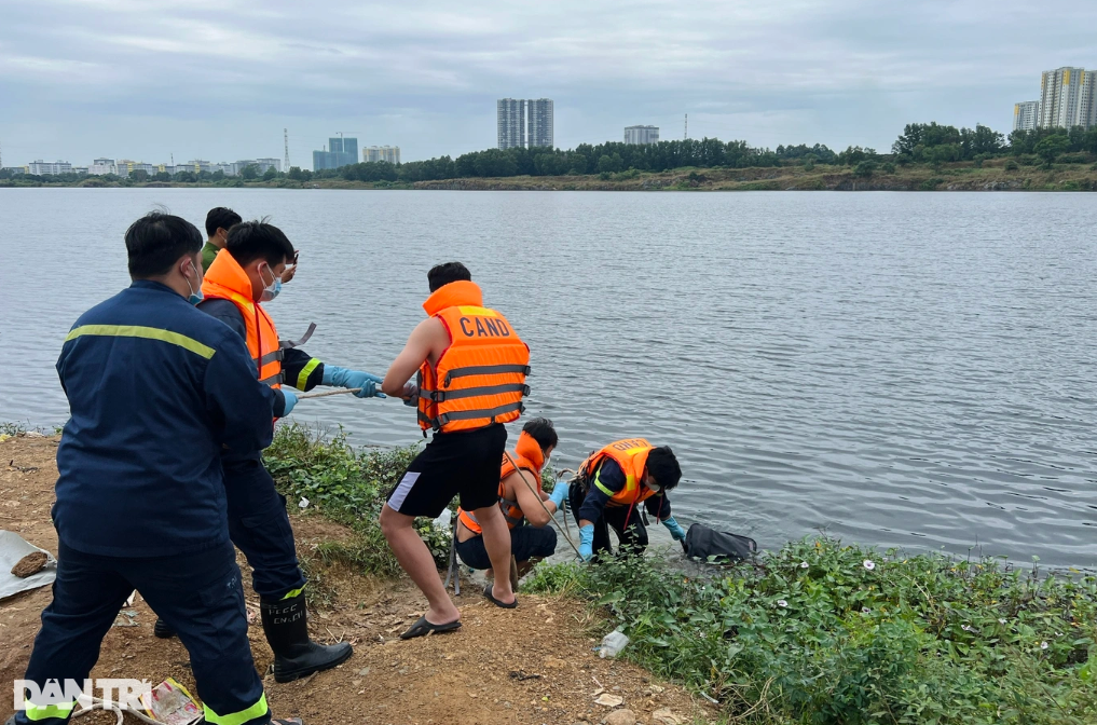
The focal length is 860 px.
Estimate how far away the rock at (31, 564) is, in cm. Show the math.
Endpoints: (11, 573), (47, 555)
True span: about 23.9 cm
Apparent span = sqrt((47 - 11)^2 + (573 - 555)^2) = 40 px
Distance from the camera = focal length * true span / apparent span = 860 * 23.9 / 40 = 513.9 cm
